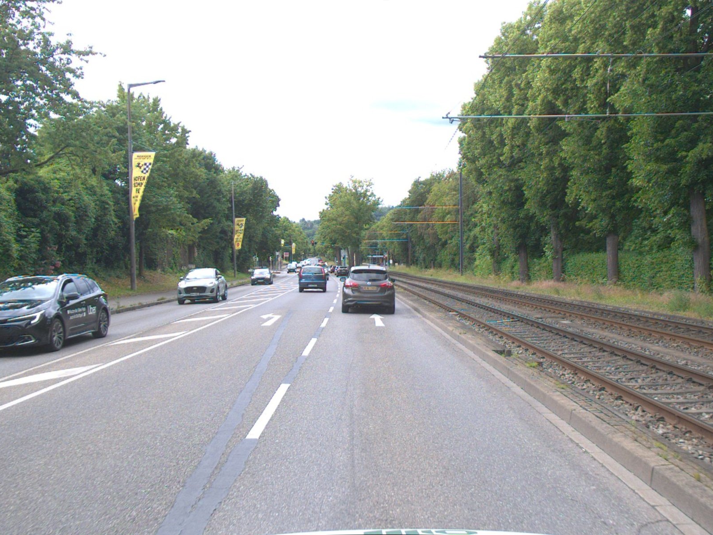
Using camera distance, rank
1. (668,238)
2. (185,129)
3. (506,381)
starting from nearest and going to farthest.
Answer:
1. (506,381)
2. (668,238)
3. (185,129)

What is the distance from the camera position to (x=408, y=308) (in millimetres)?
26252

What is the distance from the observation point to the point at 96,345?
1467 cm

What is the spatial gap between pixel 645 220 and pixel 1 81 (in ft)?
82.2

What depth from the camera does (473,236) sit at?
76.1 meters

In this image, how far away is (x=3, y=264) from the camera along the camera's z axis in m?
27.7

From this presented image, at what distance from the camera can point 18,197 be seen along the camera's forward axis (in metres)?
30.8

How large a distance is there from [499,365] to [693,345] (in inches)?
229

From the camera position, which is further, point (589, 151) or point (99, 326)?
point (589, 151)

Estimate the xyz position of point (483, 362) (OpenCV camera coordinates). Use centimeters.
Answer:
(206, 147, 1159)

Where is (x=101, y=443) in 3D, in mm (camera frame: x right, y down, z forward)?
(-2234, 1474, 6413)

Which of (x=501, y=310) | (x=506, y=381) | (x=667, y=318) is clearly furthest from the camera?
(x=501, y=310)

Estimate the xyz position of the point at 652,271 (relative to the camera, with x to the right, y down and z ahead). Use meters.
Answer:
(12.27, 0.17, 29.40)

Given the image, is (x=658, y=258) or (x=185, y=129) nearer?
(x=658, y=258)

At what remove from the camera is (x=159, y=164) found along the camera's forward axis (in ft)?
159

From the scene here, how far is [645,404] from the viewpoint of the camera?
8370 mm

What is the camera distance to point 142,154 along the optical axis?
39.7 meters

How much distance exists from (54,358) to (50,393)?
4135 mm

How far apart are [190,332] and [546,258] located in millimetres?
32622

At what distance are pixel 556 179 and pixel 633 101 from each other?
14.9 meters

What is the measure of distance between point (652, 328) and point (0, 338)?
1419 centimetres

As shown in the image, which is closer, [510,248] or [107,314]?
[107,314]

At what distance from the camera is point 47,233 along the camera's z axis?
102 ft
